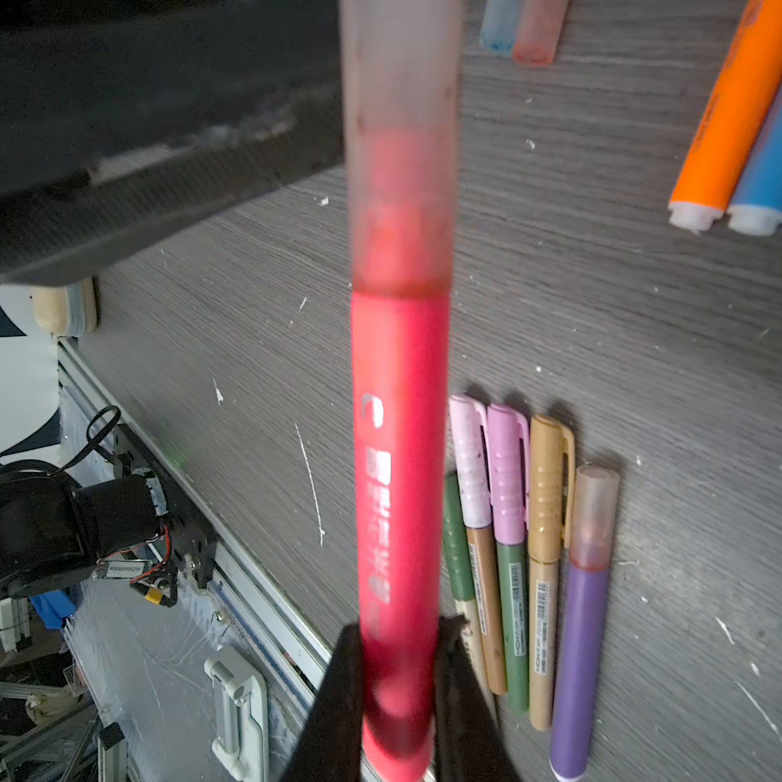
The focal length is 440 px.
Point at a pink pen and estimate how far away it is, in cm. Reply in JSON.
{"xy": [506, 421], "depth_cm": 18.5}
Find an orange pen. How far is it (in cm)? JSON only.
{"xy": [771, 28], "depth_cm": 11.8}
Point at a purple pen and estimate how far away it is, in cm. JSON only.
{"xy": [597, 484], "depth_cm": 16.3}
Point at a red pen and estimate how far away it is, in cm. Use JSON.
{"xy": [410, 356], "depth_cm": 6.0}
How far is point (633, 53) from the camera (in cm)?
14.9
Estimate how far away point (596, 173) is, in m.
0.16
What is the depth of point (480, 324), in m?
0.20
